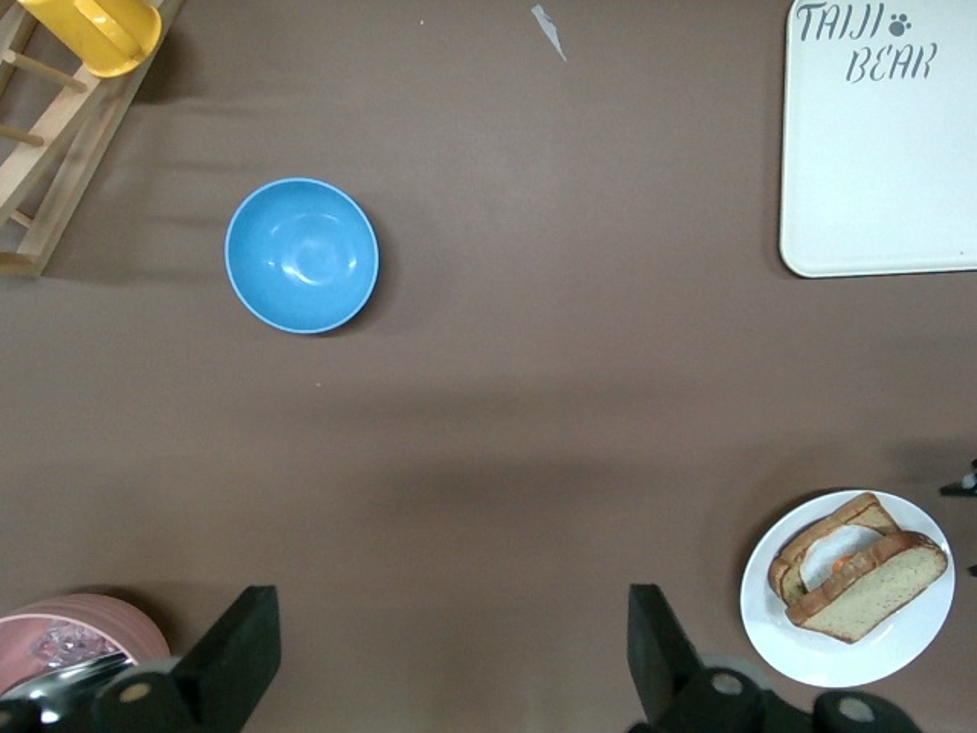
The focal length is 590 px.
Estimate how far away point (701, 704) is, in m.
0.098
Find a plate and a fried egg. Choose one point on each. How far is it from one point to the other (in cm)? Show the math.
Plate: pixel (812, 657), depth ≈ 63.7 cm
Fried egg: pixel (832, 550), depth ≈ 59.0 cm
Gap in the image plane ≈ 13.1 cm
Depth gap = 63.7 - 59.0 = 4.7 cm
Distance = √(gap in the image plane² + depth gap²) = √(13.1² + 4.7²) = 13.9 cm
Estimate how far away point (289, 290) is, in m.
0.561
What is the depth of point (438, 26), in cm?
53.6
